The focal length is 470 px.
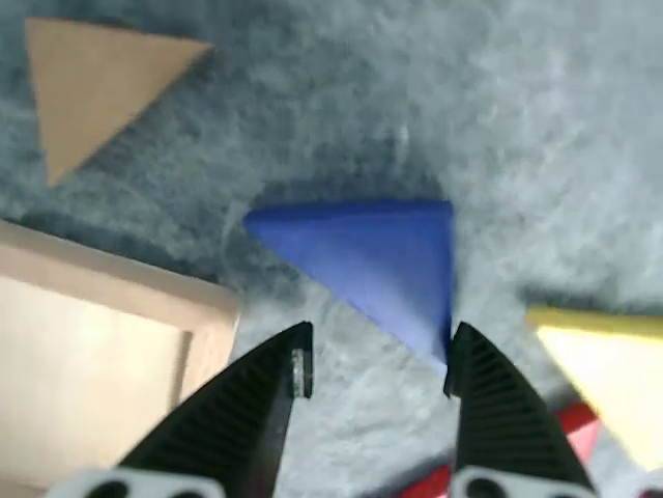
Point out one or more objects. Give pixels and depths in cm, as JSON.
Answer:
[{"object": "tan triangle", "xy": [87, 89], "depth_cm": 9.4}, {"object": "blue triangle", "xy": [383, 253], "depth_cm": 10.4}]

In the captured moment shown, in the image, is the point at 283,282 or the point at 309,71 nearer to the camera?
the point at 309,71

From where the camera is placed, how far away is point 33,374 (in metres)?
0.141

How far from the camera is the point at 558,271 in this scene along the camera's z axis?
0.386 feet

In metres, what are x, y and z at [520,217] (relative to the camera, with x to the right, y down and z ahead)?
(0.042, -0.008, 0.111)

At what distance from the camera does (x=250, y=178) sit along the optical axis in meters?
0.110

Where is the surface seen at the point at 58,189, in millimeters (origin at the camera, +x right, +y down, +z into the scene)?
(-69, -15, 114)

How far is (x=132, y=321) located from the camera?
0.424ft

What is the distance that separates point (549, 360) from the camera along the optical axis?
0.432ft

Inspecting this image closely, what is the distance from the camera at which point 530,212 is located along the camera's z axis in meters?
0.111

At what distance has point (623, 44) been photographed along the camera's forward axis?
0.305 ft

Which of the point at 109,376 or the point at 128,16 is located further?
the point at 109,376

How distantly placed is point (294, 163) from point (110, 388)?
3.66 inches

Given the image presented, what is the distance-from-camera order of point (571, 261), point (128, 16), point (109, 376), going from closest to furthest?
point (128, 16) < point (571, 261) < point (109, 376)

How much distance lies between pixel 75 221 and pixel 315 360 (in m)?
0.073

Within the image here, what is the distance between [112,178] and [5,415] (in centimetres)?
9.8

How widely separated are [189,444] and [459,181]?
7.8cm

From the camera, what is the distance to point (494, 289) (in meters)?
0.122
